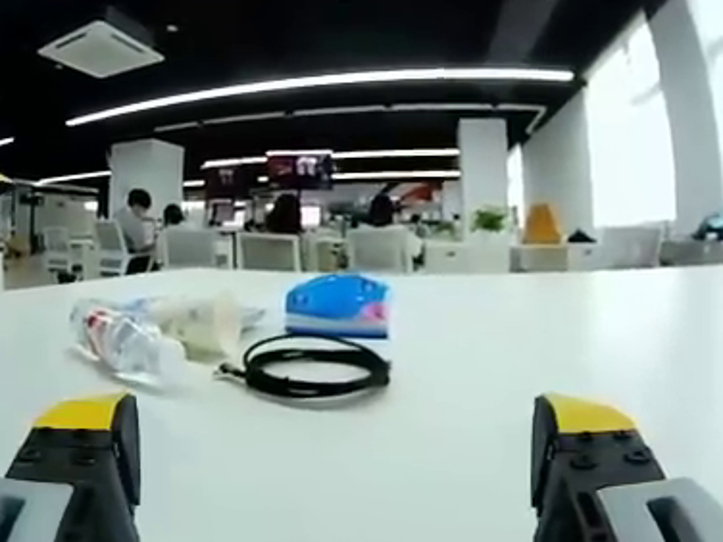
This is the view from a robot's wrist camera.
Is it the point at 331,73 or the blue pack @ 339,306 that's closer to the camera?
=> The blue pack @ 339,306
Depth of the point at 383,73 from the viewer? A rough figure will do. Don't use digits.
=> Four hundred twenty-six centimetres
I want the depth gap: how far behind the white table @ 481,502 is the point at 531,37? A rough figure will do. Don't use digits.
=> Three hundred thirty-nine centimetres
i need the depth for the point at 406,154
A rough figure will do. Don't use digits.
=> Five hundred seventy-seven centimetres
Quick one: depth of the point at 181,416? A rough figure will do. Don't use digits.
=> Twenty-six centimetres
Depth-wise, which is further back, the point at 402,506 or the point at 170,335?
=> The point at 170,335
